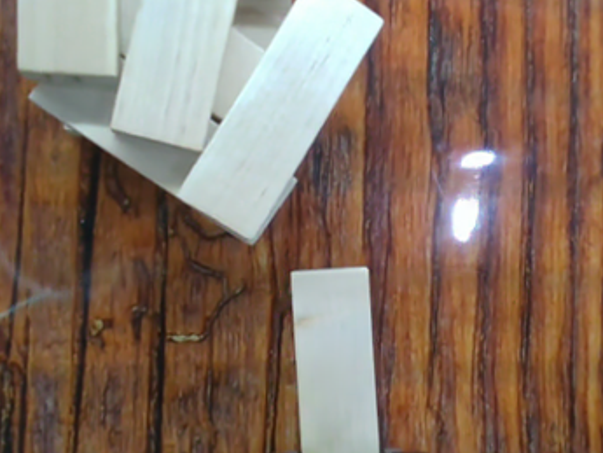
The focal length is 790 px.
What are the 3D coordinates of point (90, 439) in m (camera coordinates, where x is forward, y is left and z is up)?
(0.305, 0.080, -0.081)

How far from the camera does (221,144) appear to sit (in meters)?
0.225

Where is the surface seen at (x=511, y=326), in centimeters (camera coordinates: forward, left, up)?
(33.1, -8.9, -4.3)

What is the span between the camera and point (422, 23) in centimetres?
32.4

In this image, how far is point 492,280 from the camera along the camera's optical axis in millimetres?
330

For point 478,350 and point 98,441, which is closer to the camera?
point 98,441

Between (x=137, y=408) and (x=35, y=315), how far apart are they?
5.1 centimetres

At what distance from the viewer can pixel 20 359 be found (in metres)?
0.302

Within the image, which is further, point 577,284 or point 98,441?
point 577,284

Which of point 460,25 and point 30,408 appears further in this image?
point 460,25

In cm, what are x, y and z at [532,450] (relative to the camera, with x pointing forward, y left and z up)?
(33.3, -9.9, -9.6)

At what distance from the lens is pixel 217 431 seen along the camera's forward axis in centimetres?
31.3

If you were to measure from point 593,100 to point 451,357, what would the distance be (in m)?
0.127

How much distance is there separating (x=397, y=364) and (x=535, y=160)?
105 mm

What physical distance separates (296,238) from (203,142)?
99 millimetres

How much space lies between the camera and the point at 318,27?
8.99 inches

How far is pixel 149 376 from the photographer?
30.8 cm

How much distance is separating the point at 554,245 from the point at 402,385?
89 mm

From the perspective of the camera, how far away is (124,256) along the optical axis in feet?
1.006

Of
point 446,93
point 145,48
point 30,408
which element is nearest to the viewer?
point 145,48

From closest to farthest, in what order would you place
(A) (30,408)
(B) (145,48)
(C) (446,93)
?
(B) (145,48)
(A) (30,408)
(C) (446,93)

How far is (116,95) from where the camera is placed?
230 millimetres

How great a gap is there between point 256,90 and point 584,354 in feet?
0.654
